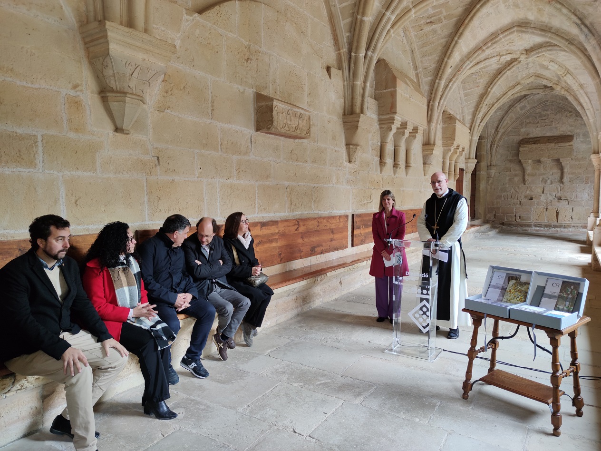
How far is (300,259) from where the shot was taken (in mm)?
4840

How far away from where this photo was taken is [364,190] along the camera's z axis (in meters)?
6.11

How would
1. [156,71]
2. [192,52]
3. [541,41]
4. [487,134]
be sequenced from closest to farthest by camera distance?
[156,71], [192,52], [541,41], [487,134]

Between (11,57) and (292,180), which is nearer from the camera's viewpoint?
(11,57)

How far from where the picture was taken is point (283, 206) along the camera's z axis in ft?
14.7

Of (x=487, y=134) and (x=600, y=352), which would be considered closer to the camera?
(x=600, y=352)

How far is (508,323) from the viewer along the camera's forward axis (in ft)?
13.0

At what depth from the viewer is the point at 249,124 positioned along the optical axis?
155 inches

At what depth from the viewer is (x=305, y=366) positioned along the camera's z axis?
292 centimetres

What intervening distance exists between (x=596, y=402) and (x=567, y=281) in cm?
80

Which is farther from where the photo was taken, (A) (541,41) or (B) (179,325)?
(A) (541,41)

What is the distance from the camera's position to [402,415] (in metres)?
2.26

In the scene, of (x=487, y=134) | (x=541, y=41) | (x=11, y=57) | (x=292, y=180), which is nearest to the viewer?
(x=11, y=57)

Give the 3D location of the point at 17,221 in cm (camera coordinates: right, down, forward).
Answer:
(-164, -2, 230)

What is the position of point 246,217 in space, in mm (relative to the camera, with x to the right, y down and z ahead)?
(-511, -78, 3725)

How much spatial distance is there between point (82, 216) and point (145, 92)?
0.98 m

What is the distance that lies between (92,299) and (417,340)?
2430 mm

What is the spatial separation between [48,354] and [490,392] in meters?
2.53

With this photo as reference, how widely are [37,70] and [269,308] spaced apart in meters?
2.59

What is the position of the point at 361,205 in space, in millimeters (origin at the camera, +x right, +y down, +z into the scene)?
(921, -307, 6035)

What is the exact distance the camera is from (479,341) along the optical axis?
3482 mm

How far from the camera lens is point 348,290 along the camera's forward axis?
5242 mm

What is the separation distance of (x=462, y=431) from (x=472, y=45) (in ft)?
23.9
